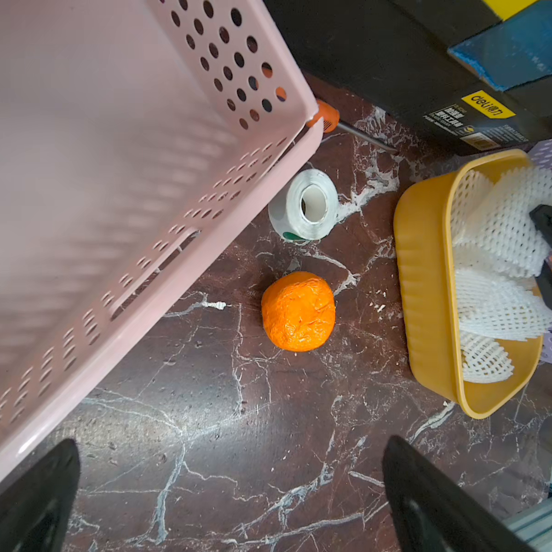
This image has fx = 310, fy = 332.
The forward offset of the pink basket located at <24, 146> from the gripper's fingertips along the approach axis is 13.9 cm.
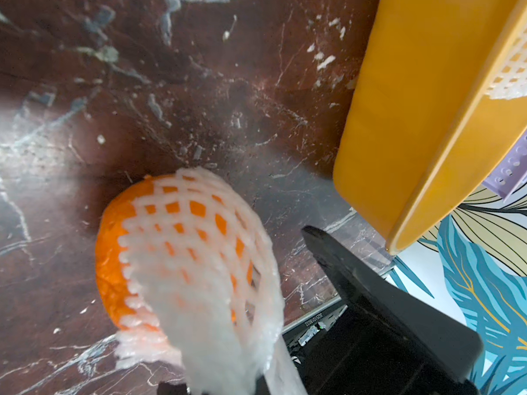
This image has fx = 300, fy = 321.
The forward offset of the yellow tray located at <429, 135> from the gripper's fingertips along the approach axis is 7.3 cm.
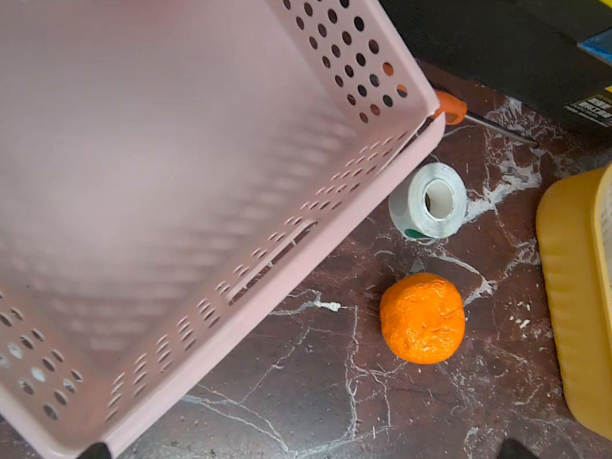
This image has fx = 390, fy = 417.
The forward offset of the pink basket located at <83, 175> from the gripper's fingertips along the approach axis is 16.5 cm.
